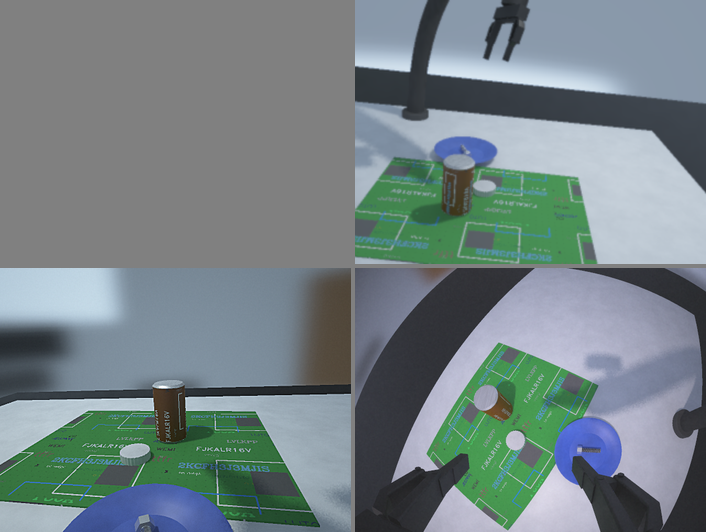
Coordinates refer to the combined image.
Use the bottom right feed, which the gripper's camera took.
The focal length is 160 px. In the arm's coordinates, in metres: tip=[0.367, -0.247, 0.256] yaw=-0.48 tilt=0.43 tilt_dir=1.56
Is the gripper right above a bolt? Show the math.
Bolt: at (587, 450)
Where the gripper would land: (550, 458)
Error right in the image ≈ 0.099 m
Error up in the image ≈ 0.015 m
Image right, in the arm's axes = (cos(yaw), sin(yaw)) = (cos(-0.48), sin(-0.48)) = (0.887, -0.462)
Image up, in the arm's axes = (-sin(yaw), cos(yaw)) = (0.462, 0.887)
Move = error right · image right + error up · image up = 0.099 · (0.887, -0.462) + 0.015 · (0.462, 0.887) = (0.095, -0.032) m
New position = tip + move = (0.367, -0.247) + (0.095, -0.032) = (0.462, -0.279) m
Length of the move = √(0.095² + (-0.032)²) = 0.100 m
Lined up (within 0.02 m)? 0.100 ≥ 0.02, so no
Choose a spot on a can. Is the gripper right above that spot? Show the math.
Can: at (493, 403)
Where the gripper would land: (550, 458)
Error right in the image ≈ -0.116 m
Error up in the image ≈ 0.122 m
Image right, in the arm's axes = (cos(yaw), sin(yaw)) = (cos(-0.48), sin(-0.48)) = (0.887, -0.462)
Image up, in the arm's axes = (-sin(yaw), cos(yaw)) = (0.462, 0.887)
Move = error right · image right + error up · image up = -0.116 · (0.887, -0.462) + 0.122 · (0.462, 0.887) = (-0.047, 0.162) m
New position = tip + move = (0.367, -0.247) + (-0.047, 0.162) = (0.320, -0.085) m
Length of the move = √((-0.047)² + 0.162²) = 0.169 m
Lined up (within 0.02 m)? 0.169 ≥ 0.02, so no
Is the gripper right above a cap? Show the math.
Cap: at (515, 440)
Where the gripper would land: (550, 458)
Error right in the image ≈ -0.090 m
Error up in the image ≈ 0.048 m
Image right, in the arm's axes = (cos(yaw), sin(yaw)) = (cos(-0.48), sin(-0.48)) = (0.887, -0.462)
Image up, in the arm's axes = (-sin(yaw), cos(yaw)) = (0.462, 0.887)
Move = error right · image right + error up · image up = -0.090 · (0.887, -0.462) + 0.048 · (0.462, 0.887) = (-0.058, 0.084) m
New position = tip + move = (0.367, -0.247) + (-0.058, 0.084) = (0.309, -0.163) m
Length of the move = √((-0.058)² + 0.084²) = 0.102 m
Lined up (within 0.02 m)? 0.102 ≥ 0.02, so no
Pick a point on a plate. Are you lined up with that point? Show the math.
Plate: at (588, 439)
Where the gripper would land: (550, 458)
Error right in the image ≈ 0.105 m
Error up in the image ≈ 0.045 m
Image right, in the arm's axes = (cos(yaw), sin(yaw)) = (cos(-0.48), sin(-0.48)) = (0.887, -0.462)
Image up, in the arm's axes = (-sin(yaw), cos(yaw)) = (0.462, 0.887)
Move = error right · image right + error up · image up = 0.105 · (0.887, -0.462) + 0.045 · (0.462, 0.887) = (0.114, -0.009) m
New position = tip + move = (0.367, -0.247) + (0.114, -0.009) = (0.481, -0.256) m
Length of the move = √(0.114² + (-0.009)²) = 0.114 m
Lined up (within 0.02 m)? 0.114 ≥ 0.02, so no
